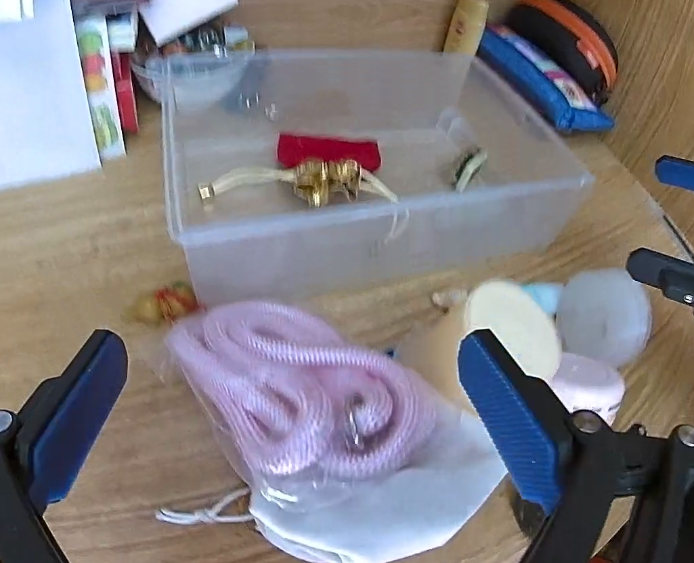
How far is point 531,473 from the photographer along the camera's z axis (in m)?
0.074

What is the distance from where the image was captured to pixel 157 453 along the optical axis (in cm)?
17.1

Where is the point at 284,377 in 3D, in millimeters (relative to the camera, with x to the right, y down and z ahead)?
(-23, 36, 151)

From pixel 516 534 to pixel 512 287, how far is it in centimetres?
13.3

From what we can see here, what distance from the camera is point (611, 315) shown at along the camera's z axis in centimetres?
21.3

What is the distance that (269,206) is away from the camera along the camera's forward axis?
0.895 ft

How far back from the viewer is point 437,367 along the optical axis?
6.70 inches

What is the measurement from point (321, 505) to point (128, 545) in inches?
4.11

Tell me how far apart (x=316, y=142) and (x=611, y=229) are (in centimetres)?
29.0

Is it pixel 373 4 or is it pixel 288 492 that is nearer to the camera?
pixel 288 492

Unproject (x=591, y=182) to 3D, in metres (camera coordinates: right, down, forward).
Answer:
(0.165, -0.058, 0.237)

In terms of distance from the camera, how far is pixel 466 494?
0.127 metres

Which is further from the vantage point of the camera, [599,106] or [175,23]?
[599,106]

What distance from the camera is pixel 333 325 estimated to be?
0.764 ft

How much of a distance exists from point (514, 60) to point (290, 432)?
1.452 ft

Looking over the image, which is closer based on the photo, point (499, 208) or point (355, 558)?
point (355, 558)

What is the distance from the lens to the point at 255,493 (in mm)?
119

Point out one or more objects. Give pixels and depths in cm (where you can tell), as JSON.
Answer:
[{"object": "bagged pink rope", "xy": [301, 390]}, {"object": "clear plastic bin", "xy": [531, 214]}, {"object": "blue pouch", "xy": [545, 78], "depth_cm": 37.0}, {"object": "clear round jar", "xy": [606, 315]}, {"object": "gold ribbon", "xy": [325, 180], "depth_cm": 25.6}, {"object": "white pouch", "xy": [403, 511], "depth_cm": 12.1}]
